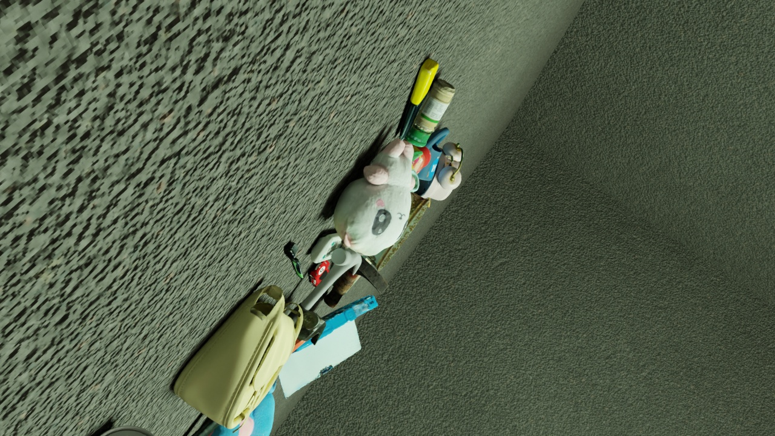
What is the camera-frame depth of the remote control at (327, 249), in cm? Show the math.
Edge pixels: (337, 233), (313, 262)
Physical size across the view ≈ 6.2 cm
Apparent size = √((337 − 313)² + (262 − 233)²) = 38 px
Focal length ≈ 560 px
Depth = focal length × physical size / apparent size = 560 × 6.2 / 38 = 91.4 cm
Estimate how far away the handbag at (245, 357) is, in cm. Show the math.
Edge pixels: (283, 291), (187, 403)
Physical size across the view ≈ 20.7 cm
Apparent size = √((283 − 187)² + (403 − 291)²) = 148 px
Depth = focal length × physical size / apparent size = 560 × 20.7 / 148 = 78.3 cm
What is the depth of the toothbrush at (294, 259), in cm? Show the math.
Edge pixels: (291, 241), (300, 278)
Physical size across the view ≈ 5.6 cm
Apparent size = √((300 − 291)² + (278 − 241)²) = 38 px
Depth = focal length × physical size / apparent size = 560 × 5.6 / 38 = 82.5 cm
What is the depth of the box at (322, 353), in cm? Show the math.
Edge pixels: (281, 369), (377, 305)
Physical size across the view ≈ 24.0 cm
Apparent size = √((377 − 281)² + (369 − 305)²) = 115 px
Depth = focal length × physical size / apparent size = 560 × 24.0 / 115 = 116.9 cm
